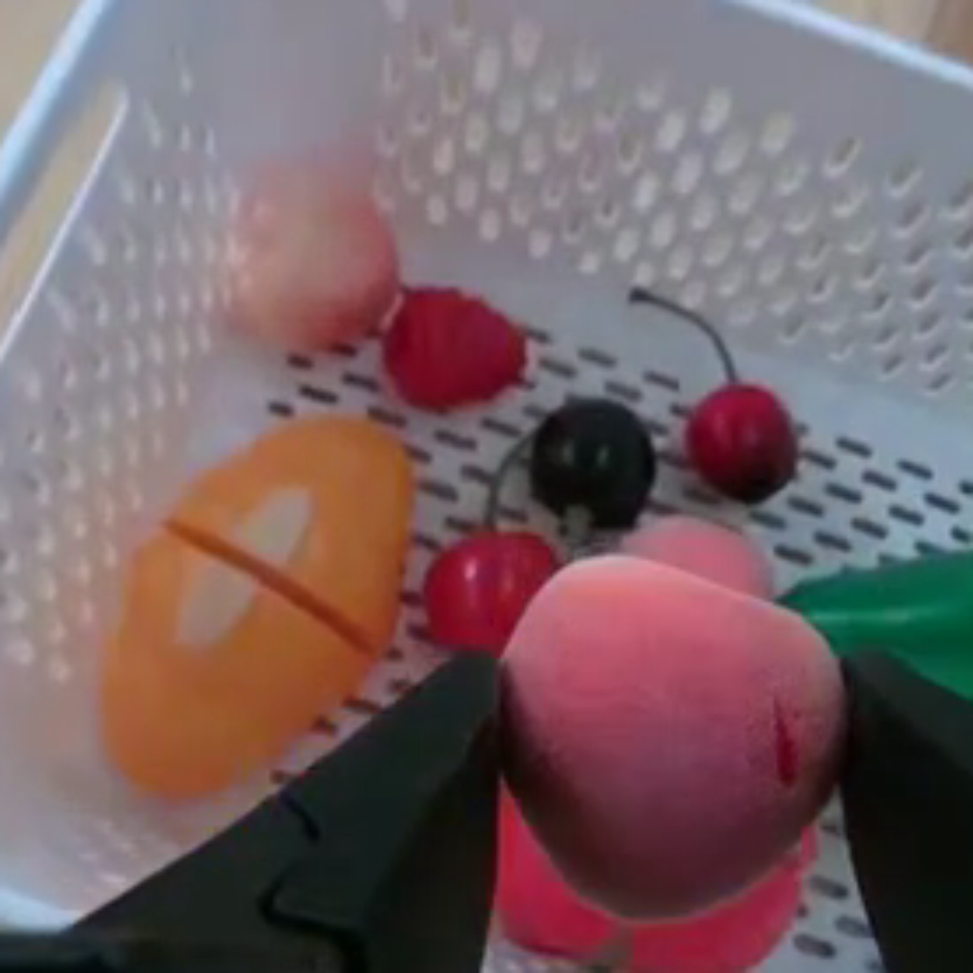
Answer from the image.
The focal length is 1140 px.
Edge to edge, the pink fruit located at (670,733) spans 3 centimeters.
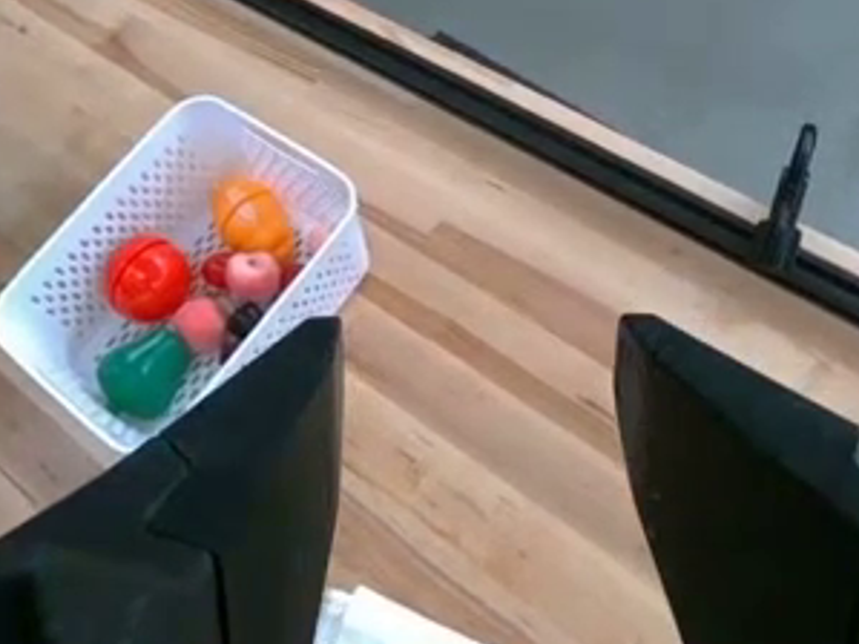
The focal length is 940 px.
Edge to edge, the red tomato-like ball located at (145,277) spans 5 centimeters.
